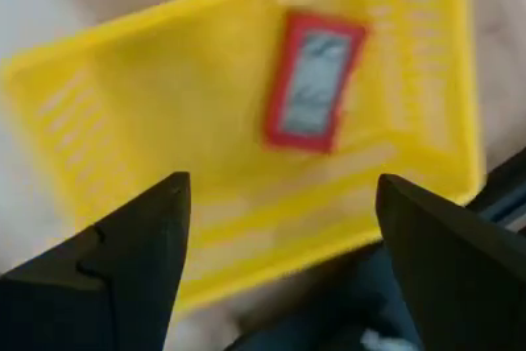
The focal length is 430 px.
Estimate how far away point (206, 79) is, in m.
0.197
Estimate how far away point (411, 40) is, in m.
0.182
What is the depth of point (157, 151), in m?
0.204
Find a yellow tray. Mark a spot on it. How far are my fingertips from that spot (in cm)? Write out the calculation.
Where the fingertips would meet: pixel (285, 191), depth ≈ 10.9 cm
Yellow tray: pixel (136, 96), depth ≈ 19.4 cm
Forward = object depth - fingertip depth = 19.4 - 10.9 = 8.5 cm
Right of the fingertips ≈ -5.9 cm
Down from the fingertips ≈ -2.8 cm
Total distance = √(forward² + right² + down²) = √(8.5² + (-5.9)² + (-2.8)²) = 10.7 cm
